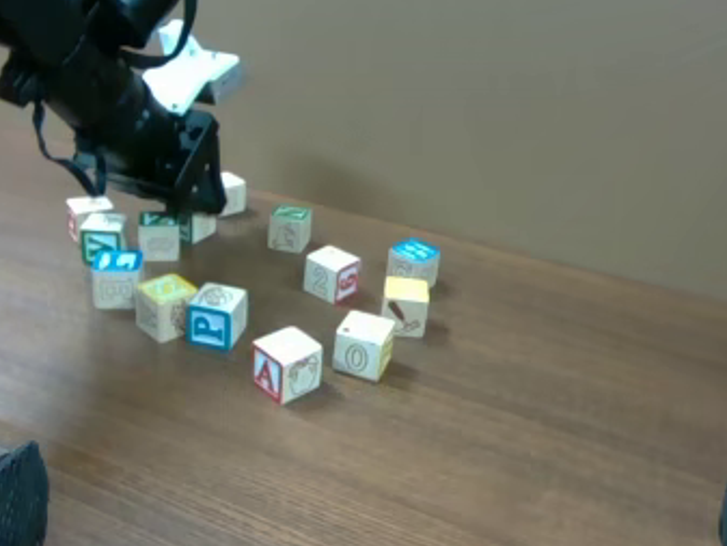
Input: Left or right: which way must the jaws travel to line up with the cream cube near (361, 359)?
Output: Left.
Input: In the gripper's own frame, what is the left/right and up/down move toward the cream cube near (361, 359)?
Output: Left 1.7 cm, down 17.7 cm.
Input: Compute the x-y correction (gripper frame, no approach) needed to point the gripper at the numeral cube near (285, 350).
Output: Left 5.9 cm, down 15.8 cm.
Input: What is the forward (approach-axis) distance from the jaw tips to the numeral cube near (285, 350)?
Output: 26.4 cm.
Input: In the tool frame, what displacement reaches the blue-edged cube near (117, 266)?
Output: Left 18.2 cm, down 14.4 cm, forward 34.2 cm.
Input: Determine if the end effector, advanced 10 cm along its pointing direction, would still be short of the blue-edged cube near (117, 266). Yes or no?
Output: Yes.
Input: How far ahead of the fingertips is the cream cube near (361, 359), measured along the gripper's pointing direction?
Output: 28.5 cm.
